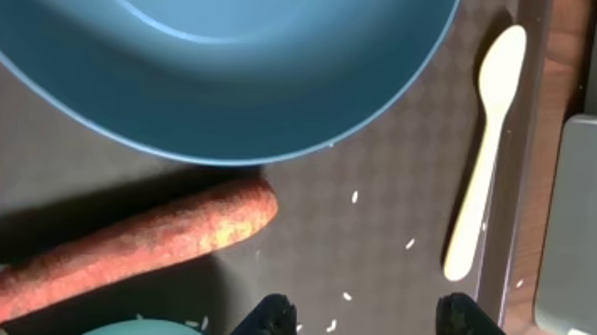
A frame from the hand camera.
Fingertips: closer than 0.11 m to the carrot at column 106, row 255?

no

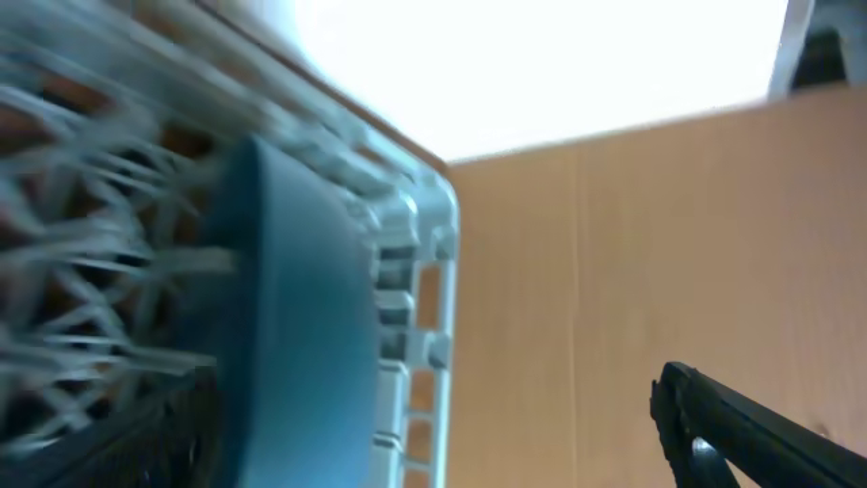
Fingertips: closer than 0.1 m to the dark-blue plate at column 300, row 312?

yes

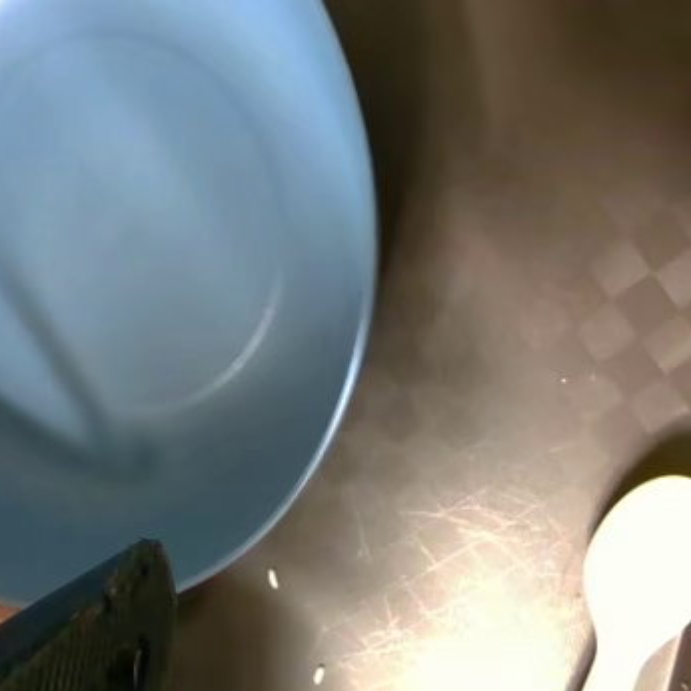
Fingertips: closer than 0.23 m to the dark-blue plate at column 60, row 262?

yes

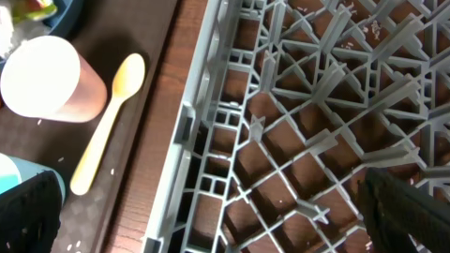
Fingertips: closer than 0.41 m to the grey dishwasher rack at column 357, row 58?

yes

